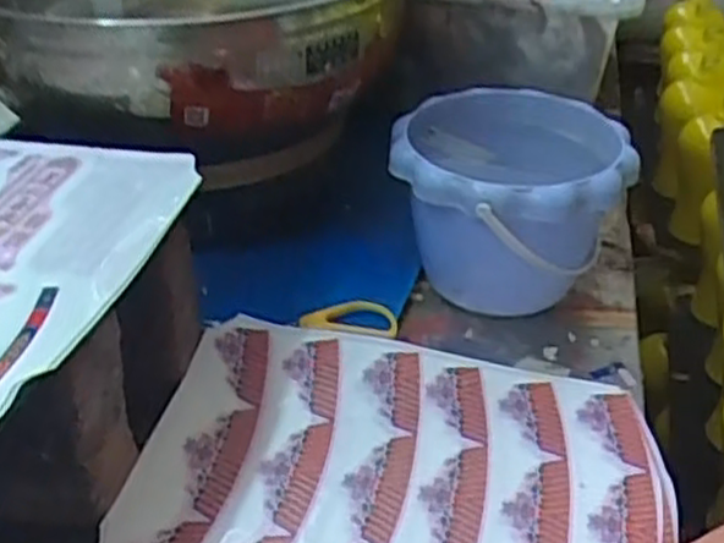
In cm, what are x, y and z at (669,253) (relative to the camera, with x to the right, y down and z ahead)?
(44.5, -2.6, 128.9)

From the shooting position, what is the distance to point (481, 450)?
508 mm

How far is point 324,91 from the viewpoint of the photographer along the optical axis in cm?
55.1

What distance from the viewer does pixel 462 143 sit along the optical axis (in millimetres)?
632

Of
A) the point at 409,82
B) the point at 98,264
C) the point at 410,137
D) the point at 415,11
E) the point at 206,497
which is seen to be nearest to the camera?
the point at 98,264

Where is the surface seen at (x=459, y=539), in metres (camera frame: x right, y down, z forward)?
(0.049, 0.136, 0.453)

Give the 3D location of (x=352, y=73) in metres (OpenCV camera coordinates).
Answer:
(-0.006, -0.126, 0.567)

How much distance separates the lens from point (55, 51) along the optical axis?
51.7 cm

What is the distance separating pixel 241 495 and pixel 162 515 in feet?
0.145

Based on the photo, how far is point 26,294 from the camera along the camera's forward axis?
39.8 cm

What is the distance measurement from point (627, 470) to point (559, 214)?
0.495 ft

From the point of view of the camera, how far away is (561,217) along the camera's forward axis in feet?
1.740

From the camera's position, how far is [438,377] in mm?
549

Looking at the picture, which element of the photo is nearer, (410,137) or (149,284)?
(149,284)

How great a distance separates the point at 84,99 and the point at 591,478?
0.363 metres

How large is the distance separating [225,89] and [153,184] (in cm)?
8.5

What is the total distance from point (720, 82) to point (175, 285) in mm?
1305

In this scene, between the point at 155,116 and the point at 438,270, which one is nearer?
the point at 155,116

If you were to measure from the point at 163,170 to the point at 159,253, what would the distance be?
5.2 cm

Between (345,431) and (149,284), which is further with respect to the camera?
(345,431)

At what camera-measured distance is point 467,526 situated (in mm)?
460

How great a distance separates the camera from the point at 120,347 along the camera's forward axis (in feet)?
1.420

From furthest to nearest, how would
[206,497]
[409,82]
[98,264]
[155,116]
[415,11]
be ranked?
[409,82] > [415,11] > [155,116] > [206,497] > [98,264]
